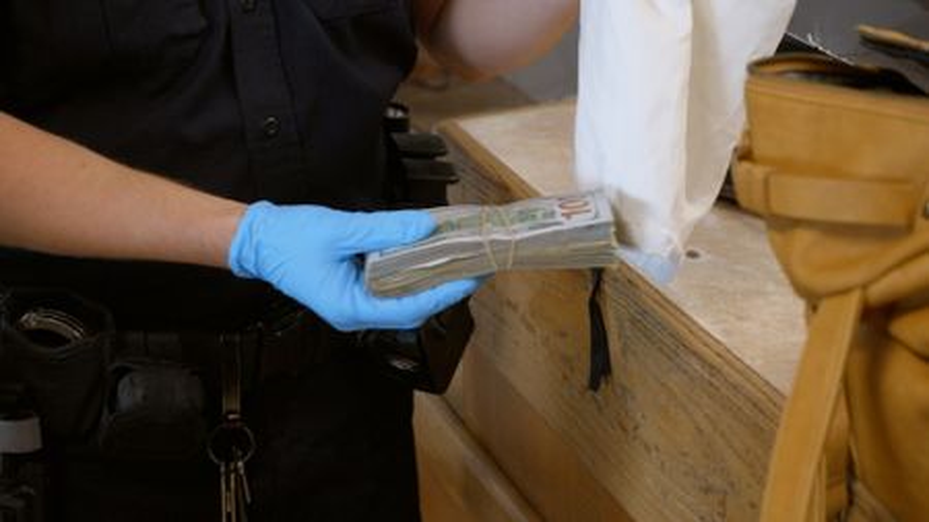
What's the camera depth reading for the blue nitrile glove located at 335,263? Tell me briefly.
I'd say 1.152 m.
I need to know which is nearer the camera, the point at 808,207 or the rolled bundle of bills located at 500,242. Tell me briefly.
The point at 808,207, it seems.
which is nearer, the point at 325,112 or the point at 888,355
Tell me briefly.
Closer: the point at 888,355
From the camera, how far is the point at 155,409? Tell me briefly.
Approximately 1.251 m.
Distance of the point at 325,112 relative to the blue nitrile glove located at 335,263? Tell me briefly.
The distance is about 0.145 m.
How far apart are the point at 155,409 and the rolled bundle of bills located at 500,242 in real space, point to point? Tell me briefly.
Around 0.318 m, point to point.
